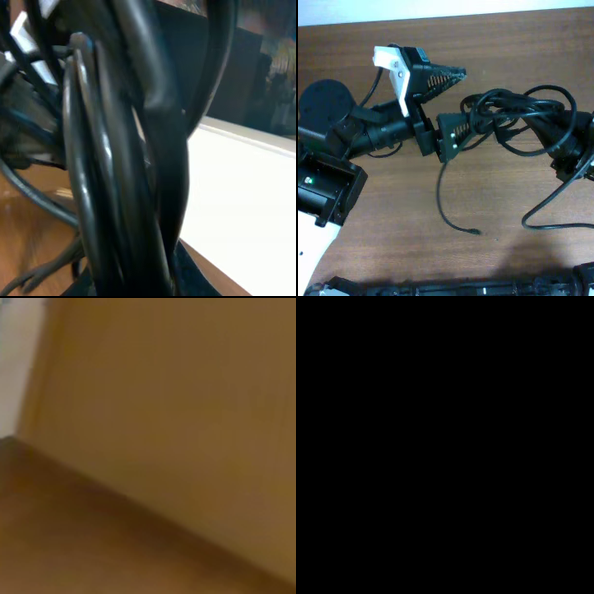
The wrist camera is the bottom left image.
[request] Say the depth of the surface at column 14, row 542. Round it.
[reply] 85 cm
[request] Taking 170 cm as the threshold, is the surface at column 207, row 333 beyond it from the camera?
[reply] no
[request] Quick sanity check: the surface at column 123, row 452 more than 190 cm out from the camera?
[reply] no
[request] Guess how far the surface at column 119, row 466 is from the lens. Round it.
[reply] 104 cm
[request] Depth to the surface at column 170, row 523, please. Round it.
[reply] 100 cm
[request] How far back from the lens is the surface at column 273, row 304? Round it.
[reply] 86 cm
